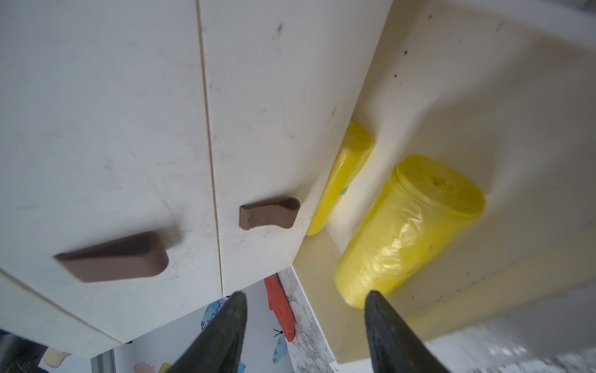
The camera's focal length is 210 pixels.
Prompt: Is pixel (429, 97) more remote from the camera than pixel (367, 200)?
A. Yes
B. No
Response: B

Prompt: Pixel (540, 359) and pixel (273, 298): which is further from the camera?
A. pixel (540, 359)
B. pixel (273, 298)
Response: B

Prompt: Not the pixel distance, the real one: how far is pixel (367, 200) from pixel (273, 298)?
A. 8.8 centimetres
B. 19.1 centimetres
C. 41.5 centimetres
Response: C

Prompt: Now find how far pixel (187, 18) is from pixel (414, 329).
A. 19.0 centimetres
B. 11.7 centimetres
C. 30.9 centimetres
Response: A

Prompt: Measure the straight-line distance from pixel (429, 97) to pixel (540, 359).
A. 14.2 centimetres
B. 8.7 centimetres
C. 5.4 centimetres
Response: A

